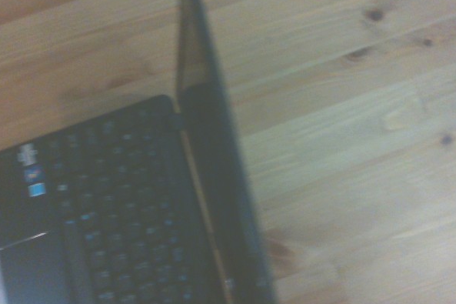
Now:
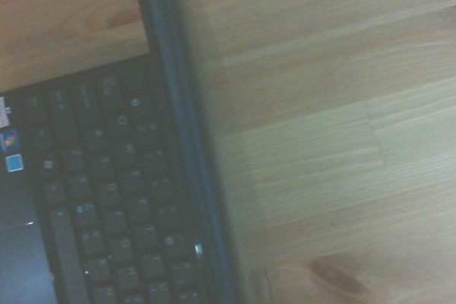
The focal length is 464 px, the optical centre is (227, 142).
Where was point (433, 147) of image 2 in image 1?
[331, 152]
